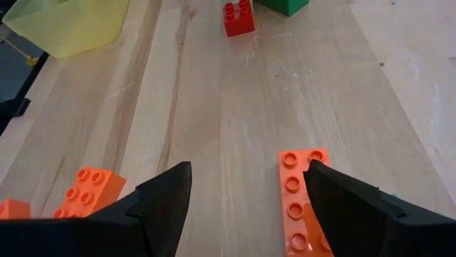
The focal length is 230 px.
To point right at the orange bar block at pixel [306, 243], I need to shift 3 cm right and 4 cm down.
